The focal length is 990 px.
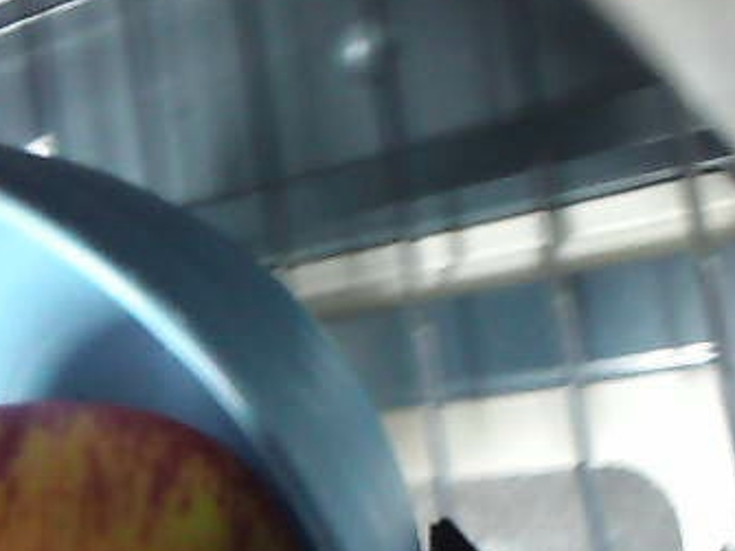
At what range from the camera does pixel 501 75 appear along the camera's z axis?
0.219 metres

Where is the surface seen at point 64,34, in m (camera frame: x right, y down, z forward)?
(-0.081, -0.065, 0.275)

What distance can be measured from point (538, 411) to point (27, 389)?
0.111m

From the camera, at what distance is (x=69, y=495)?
106mm

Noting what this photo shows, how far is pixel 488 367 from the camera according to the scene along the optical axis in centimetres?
22.4

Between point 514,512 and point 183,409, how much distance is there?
10.5cm

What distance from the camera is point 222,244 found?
11.7 centimetres

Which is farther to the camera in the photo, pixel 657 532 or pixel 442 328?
pixel 442 328

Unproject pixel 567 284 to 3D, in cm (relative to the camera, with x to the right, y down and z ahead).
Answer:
(4.4, 0.2, 21.6)

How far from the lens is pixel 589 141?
212 millimetres

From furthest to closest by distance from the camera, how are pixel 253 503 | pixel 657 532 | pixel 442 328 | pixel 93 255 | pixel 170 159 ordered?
pixel 170 159
pixel 442 328
pixel 657 532
pixel 253 503
pixel 93 255

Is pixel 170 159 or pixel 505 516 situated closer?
pixel 505 516

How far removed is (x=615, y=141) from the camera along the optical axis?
8.24 inches

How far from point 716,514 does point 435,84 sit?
11.2cm

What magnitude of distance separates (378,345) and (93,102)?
105 millimetres

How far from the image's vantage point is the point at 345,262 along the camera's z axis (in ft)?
0.783

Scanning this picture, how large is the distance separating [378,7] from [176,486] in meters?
0.149

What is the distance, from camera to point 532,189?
0.218 m

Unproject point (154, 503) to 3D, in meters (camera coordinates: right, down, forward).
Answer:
(-0.023, 0.025, 0.108)

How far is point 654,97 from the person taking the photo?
0.205m

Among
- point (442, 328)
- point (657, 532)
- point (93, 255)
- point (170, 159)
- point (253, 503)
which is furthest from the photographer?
point (170, 159)

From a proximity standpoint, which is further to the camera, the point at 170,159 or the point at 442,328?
the point at 170,159

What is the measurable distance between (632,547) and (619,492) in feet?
0.039
